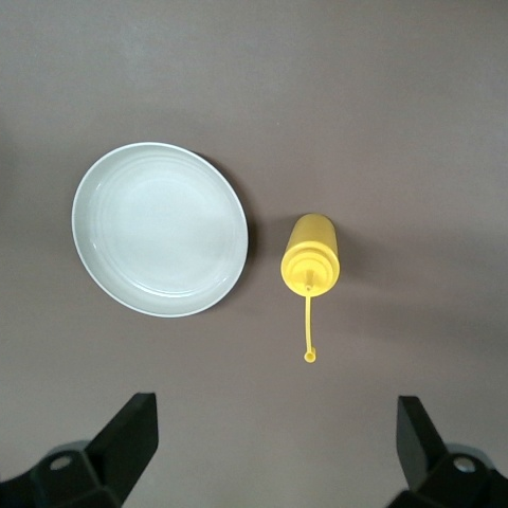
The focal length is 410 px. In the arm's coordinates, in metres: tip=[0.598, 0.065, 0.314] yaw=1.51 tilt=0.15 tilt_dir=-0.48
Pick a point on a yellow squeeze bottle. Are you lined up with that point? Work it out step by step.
Yellow squeeze bottle: at (309, 267)
Spot straight below the gripper: (305, 281)
Offset right in the picture ≈ 0.003 m
Offset up in the picture ≈ 0.011 m
Picture right, in the arm's axes = (cos(yaw), sin(yaw)) = (cos(1.51), sin(1.51)) = (0.061, 0.998)
Picture up, in the arm's axes = (-sin(yaw), cos(yaw)) = (-0.998, 0.061)
Move = offset right × picture right + offset up × picture up = 0.003 × (0.061, 0.998) + 0.011 × (-0.998, 0.061) = (-0.011, 0.004) m
Goal = tip + move = (0.598, 0.065) + (-0.011, 0.004) = (0.587, 0.069) m
Length of the move = √((-0.011)² + 0.004²) = 0.012 m
Lined up (within 0.02 m)? 0.012 < 0.02, so yes
